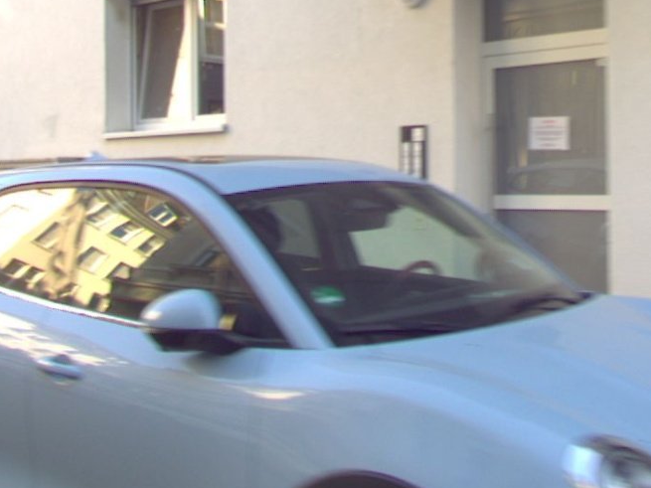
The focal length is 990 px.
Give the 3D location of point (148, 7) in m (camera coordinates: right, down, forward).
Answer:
(-1.72, -2.27, 9.78)

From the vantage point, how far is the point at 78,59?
387 inches

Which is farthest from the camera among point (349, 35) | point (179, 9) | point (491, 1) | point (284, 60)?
point (179, 9)

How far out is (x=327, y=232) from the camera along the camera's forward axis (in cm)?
311

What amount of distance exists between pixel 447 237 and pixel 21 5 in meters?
8.39

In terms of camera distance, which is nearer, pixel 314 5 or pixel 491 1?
pixel 491 1

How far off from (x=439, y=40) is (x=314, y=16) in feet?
4.09

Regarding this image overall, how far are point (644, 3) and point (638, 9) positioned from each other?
0.17 feet

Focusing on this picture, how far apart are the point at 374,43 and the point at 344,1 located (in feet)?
1.46

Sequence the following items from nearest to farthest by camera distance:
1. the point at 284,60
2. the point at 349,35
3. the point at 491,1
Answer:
the point at 491,1 < the point at 349,35 < the point at 284,60

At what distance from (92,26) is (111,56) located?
34 centimetres

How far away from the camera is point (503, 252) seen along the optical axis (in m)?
3.46

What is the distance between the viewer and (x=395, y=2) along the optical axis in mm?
6964

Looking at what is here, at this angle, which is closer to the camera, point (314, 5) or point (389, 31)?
point (389, 31)

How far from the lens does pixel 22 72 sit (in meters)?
10.6

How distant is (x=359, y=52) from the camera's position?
23.6 ft

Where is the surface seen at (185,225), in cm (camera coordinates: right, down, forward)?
(-42, -6, 311)

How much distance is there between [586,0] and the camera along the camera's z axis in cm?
619

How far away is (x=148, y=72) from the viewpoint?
31.9 feet

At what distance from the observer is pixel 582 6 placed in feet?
20.5

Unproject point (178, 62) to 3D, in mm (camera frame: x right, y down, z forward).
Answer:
(-1357, -1657, 9316)

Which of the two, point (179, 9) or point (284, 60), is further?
point (179, 9)

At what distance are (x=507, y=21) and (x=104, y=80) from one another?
4.42m
